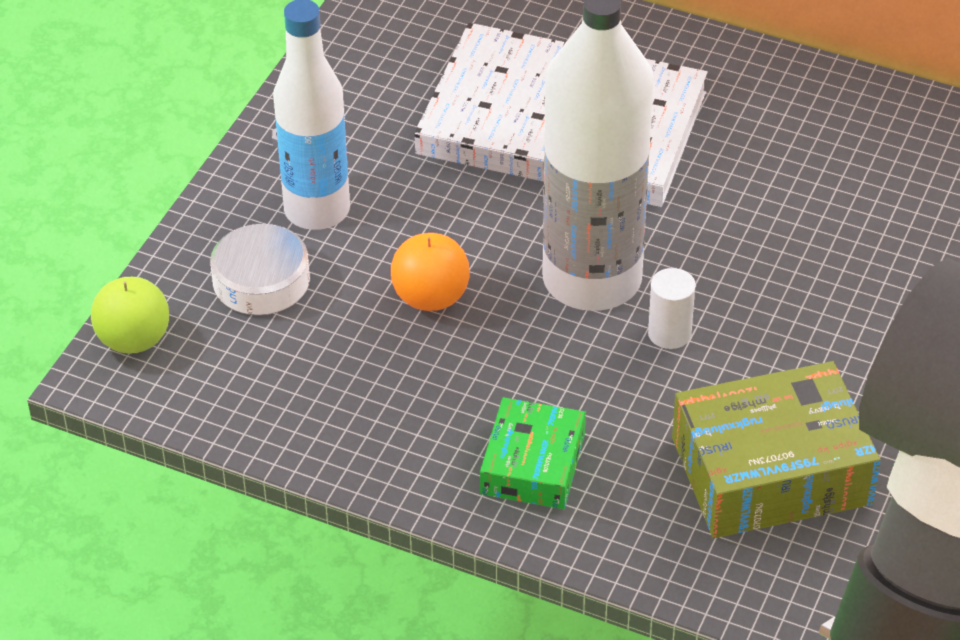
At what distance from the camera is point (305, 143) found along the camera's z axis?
7.127 feet

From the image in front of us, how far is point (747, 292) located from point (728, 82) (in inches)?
10.80

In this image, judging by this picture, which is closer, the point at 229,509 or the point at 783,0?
the point at 783,0

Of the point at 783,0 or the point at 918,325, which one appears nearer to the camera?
the point at 918,325

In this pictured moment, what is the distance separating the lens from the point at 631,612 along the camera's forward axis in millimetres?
1966

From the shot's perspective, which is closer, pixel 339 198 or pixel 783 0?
pixel 339 198

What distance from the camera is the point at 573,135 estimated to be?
203.5 cm

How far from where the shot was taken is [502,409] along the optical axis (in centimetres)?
206.5

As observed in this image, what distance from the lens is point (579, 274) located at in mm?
2150

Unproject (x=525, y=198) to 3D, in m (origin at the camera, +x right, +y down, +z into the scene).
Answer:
(0.041, -0.110, 2.275)

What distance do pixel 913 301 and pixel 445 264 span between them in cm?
87.1

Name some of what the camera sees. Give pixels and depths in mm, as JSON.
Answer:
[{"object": "can", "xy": [260, 269], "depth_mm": 2169}, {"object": "box", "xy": [774, 449], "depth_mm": 1997}]

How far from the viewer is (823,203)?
2268 millimetres

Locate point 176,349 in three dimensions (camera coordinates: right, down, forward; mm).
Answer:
(-261, 25, 2153)

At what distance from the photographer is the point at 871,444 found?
2000 mm

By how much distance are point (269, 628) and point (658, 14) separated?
789 millimetres

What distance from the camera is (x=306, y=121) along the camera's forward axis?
7.064 ft

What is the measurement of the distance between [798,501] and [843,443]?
5.9 cm
